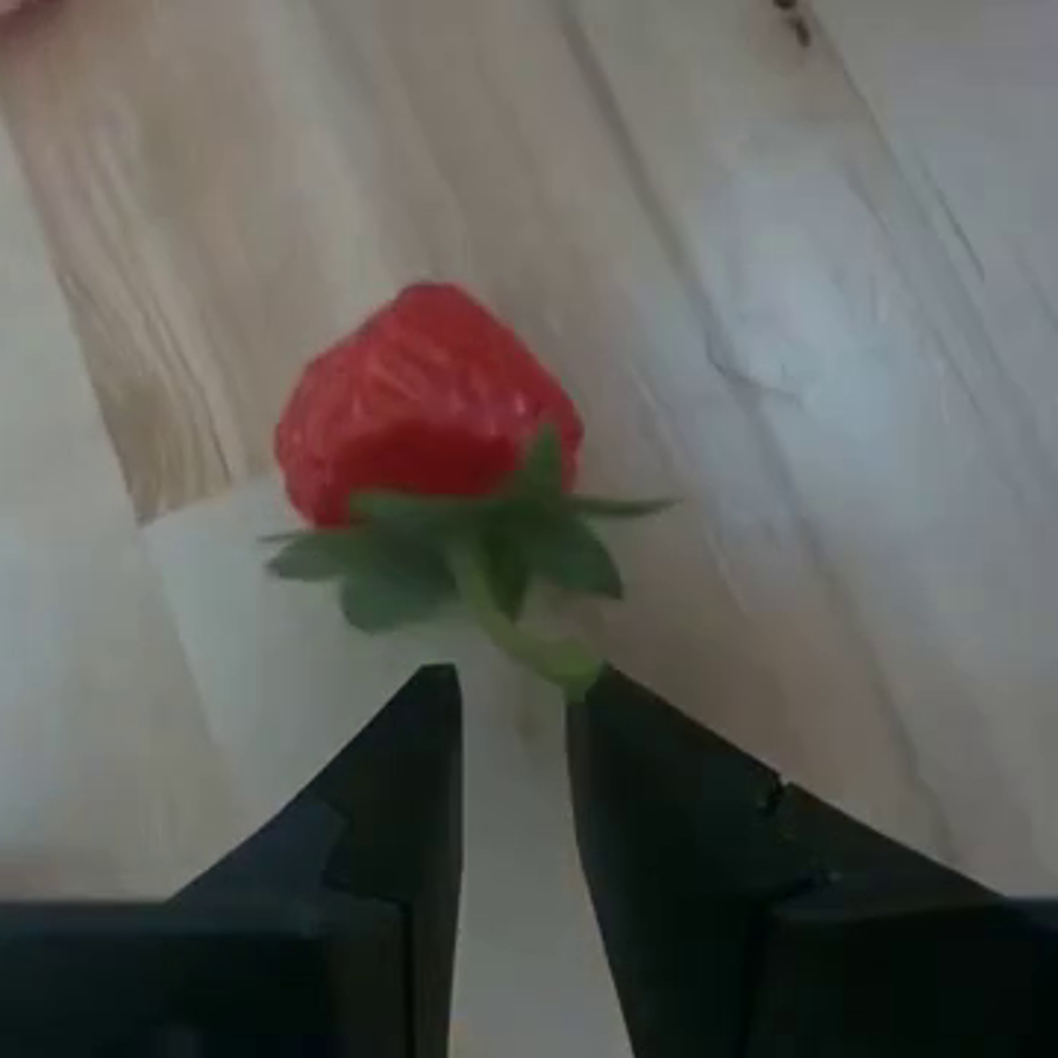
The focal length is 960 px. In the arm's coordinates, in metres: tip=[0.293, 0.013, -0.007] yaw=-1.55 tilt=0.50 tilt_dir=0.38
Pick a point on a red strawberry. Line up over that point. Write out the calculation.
Red strawberry: pixel (427, 415)
Going straight down, the gripper lands at: (523, 693)
Error right in the image: about -0.007 m
Error up in the image: about 0.028 m
Image right, in the arm's axes = (cos(yaw), sin(yaw)) = (cos(-1.55), sin(-1.55)) = (0.021, -1.000)
Image up, in the arm's axes = (-sin(yaw), cos(yaw)) = (1.000, 0.021)
Move = error right * image right + error up * image up = -0.007 * (0.021, -1.000) + 0.028 * (1.000, 0.021) = (0.028, 0.008) m
Goal = tip + move = (0.293, 0.013) + (0.028, 0.008) = (0.321, 0.021) m
Distance to move = sqrt(0.028^2 + 0.008^2) = 0.029 m
Lined up to begin with (within 0.02 m)? 0.029 >= 0.02, so no
